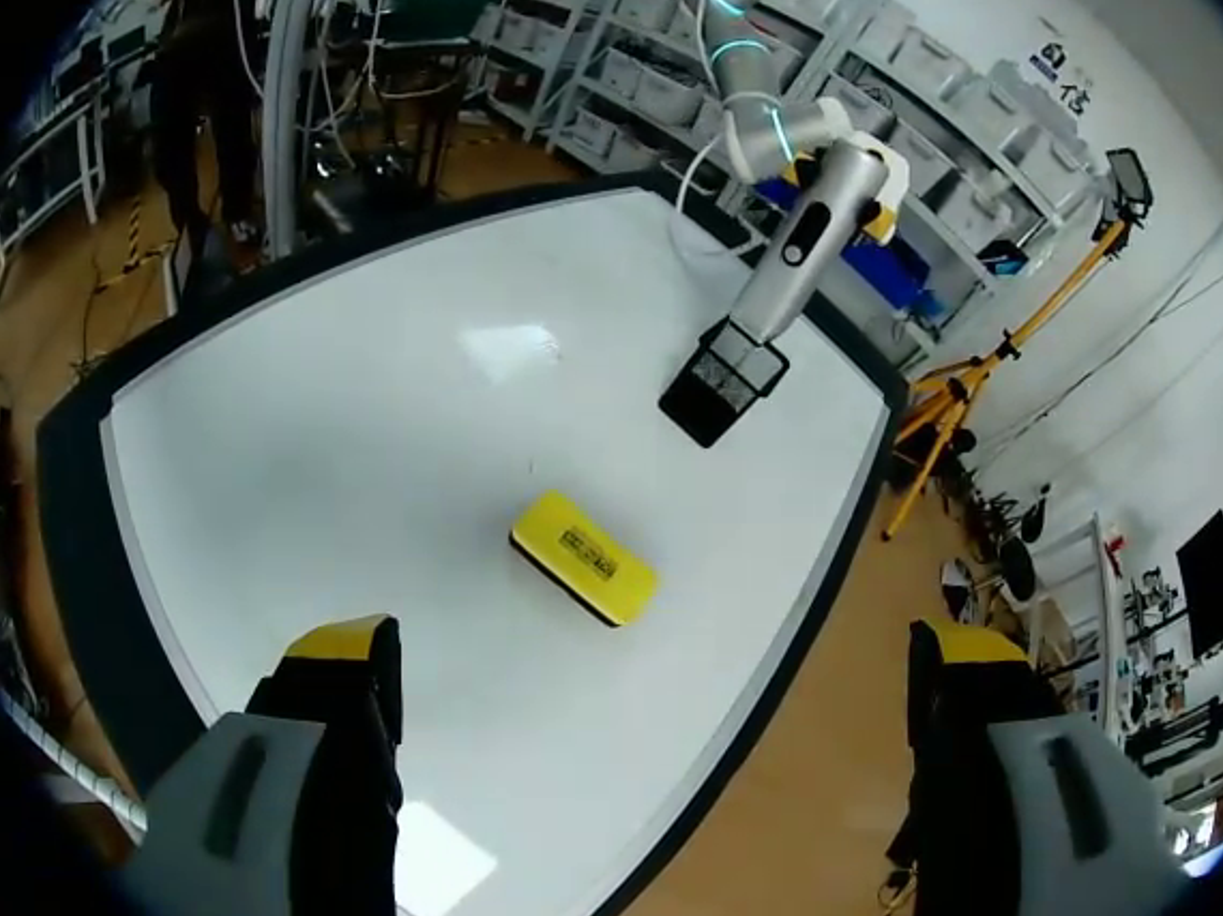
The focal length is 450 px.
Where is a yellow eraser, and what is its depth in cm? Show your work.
Location: (561, 539)
Edges: (527, 512), (642, 608)
Size in pixels = sqrt((642 - 527)^2 + (608 - 512)^2) = 150 px
True size: about 10.8 cm
Depth = focal length * true size / size in pixels = 450 * 10.8 / 150 = 32.4 cm
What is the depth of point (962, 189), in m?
1.266
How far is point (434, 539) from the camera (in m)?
0.295
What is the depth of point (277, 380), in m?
0.291
